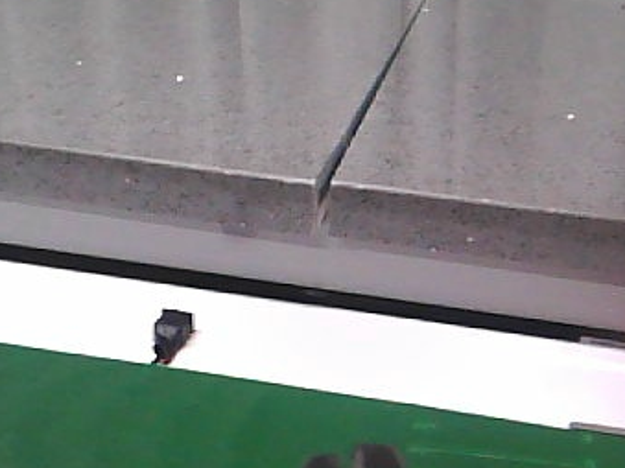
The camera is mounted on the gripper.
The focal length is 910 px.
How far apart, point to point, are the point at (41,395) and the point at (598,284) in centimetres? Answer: 34.1 centimeters
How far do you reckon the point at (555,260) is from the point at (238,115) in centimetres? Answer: 24.6 centimeters
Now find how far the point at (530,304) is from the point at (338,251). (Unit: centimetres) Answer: 13.0 centimeters
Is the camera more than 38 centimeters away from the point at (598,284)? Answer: yes
